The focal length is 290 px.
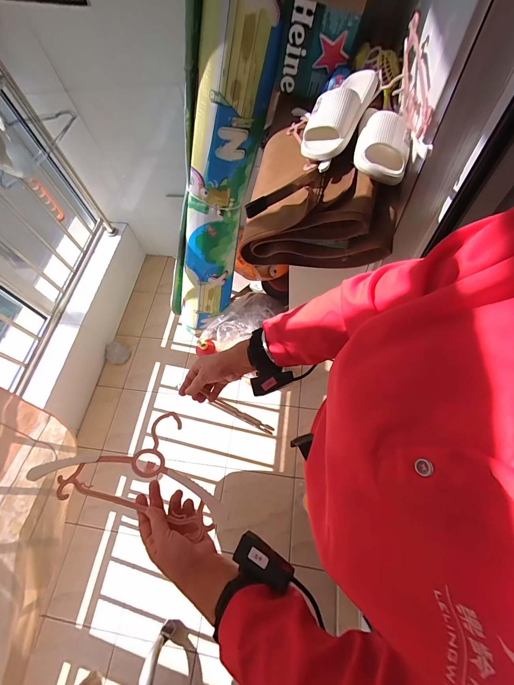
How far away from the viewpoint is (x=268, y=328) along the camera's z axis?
43.0 centimetres

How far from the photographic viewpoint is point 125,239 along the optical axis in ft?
5.41

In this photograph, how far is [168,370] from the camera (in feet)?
4.84

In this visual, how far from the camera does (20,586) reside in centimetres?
72.5

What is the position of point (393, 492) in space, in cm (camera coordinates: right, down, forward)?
(10.0, 11.0, 21.1)

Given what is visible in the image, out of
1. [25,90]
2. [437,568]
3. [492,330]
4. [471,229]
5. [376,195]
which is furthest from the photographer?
[25,90]

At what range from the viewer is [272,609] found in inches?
11.72

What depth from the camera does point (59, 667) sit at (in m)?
1.05

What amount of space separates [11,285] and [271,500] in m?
1.35

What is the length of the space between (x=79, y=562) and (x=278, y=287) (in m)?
1.43

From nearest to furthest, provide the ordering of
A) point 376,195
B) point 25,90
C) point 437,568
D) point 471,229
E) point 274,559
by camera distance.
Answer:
point 437,568
point 471,229
point 274,559
point 376,195
point 25,90

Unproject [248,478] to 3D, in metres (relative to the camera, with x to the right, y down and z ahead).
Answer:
(-0.035, 0.592, 1.247)

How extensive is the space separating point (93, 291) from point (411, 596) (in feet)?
5.37

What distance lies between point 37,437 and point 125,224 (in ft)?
3.90

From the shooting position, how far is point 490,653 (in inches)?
5.93

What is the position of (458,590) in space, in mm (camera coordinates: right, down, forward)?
(114, 140, 162)

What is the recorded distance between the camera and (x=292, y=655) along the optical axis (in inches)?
9.91

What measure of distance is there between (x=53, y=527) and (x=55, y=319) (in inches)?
33.88

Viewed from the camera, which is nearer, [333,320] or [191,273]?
[333,320]

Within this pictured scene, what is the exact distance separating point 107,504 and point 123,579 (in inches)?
11.39

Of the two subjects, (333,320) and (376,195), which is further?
(376,195)

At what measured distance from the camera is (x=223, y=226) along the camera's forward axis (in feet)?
3.32

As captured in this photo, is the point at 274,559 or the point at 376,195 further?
the point at 376,195
